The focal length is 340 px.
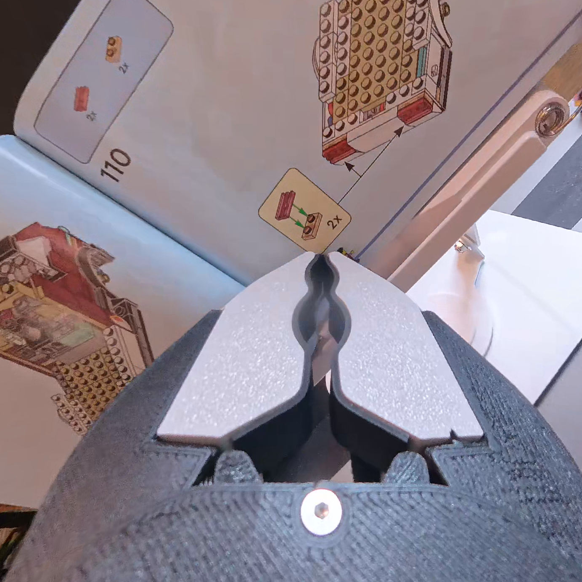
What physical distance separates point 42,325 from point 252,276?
0.07 meters

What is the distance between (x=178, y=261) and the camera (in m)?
0.12

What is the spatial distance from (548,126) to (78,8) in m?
0.15

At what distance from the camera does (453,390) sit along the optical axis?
0.07 metres

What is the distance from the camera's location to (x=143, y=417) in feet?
0.23

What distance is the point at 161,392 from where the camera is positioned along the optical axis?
0.08m

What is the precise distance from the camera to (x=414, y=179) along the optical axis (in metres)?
0.12

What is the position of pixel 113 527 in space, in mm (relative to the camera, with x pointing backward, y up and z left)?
(-55, -36, 26)

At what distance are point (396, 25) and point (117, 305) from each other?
127mm

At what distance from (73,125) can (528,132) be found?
0.15 meters

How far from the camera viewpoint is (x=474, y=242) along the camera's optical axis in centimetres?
25.6

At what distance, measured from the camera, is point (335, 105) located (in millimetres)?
110

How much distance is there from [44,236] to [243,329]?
70mm

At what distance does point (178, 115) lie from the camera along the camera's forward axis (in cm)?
10.6

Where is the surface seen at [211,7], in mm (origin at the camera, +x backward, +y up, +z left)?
(-95, 80, 22)

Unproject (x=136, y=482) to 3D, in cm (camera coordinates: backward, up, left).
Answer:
(-6.1, -3.2, 2.5)

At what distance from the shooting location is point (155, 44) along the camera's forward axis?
0.10 meters
